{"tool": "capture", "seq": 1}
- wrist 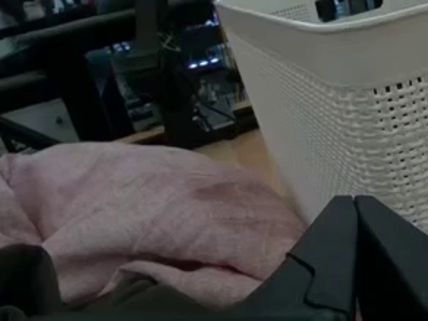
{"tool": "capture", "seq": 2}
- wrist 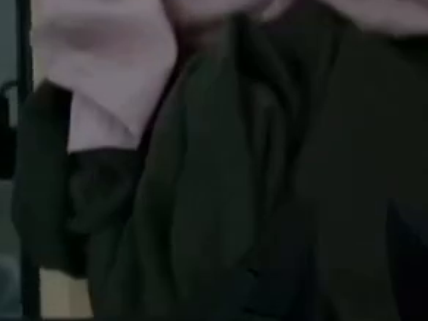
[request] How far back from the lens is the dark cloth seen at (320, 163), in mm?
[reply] 258
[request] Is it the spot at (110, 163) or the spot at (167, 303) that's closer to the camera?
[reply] spot at (167, 303)
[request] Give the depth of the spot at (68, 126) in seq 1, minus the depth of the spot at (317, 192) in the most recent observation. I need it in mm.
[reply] 904
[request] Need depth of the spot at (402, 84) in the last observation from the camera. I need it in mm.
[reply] 269
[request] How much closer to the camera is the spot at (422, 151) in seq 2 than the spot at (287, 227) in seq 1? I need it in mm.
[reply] 106
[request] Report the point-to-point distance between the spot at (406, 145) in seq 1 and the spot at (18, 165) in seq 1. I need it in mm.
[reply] 402
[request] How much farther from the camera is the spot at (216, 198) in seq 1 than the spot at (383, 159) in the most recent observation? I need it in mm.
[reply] 116
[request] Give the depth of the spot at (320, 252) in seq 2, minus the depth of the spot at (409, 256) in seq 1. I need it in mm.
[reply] 188
